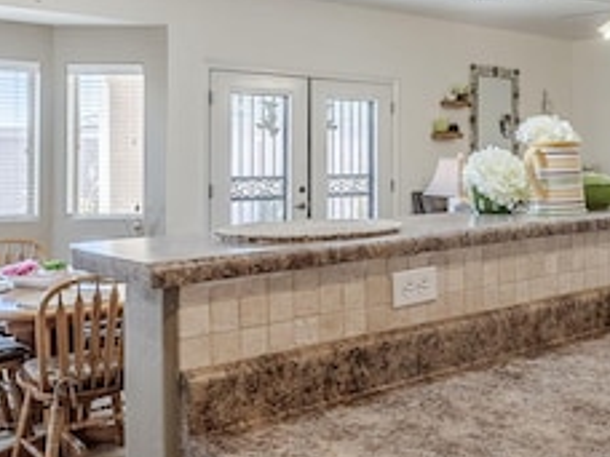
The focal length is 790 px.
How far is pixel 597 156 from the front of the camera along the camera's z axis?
27.5 ft

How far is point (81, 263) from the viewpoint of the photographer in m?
1.52

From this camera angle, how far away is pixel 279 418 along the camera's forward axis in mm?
1416

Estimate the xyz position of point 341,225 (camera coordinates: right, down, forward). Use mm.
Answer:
(90, -8, 1768)

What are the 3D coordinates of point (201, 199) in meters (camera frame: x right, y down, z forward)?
(-0.71, -0.23, 6.18)

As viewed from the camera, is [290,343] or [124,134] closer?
[290,343]

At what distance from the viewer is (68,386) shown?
139 inches

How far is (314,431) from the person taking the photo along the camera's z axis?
4.41 ft

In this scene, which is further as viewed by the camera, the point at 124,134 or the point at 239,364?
the point at 124,134

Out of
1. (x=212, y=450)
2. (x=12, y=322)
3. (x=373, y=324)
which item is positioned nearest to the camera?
(x=212, y=450)

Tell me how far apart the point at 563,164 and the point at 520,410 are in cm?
82

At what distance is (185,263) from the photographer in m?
1.33

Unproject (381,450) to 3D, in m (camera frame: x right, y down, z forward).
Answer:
(0.12, 0.34, 1.24)

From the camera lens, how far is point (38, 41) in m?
6.37

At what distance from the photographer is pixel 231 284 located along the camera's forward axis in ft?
4.53

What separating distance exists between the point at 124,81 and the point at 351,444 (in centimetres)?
552

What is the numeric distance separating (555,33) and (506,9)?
141cm

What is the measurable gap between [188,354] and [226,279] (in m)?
0.13

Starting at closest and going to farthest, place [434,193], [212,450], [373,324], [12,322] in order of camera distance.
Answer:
[212,450]
[373,324]
[12,322]
[434,193]

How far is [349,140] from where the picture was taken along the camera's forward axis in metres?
6.94

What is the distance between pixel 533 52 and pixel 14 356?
5942 millimetres

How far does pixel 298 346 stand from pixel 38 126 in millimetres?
5473

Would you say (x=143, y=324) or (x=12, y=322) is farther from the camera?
(x=12, y=322)
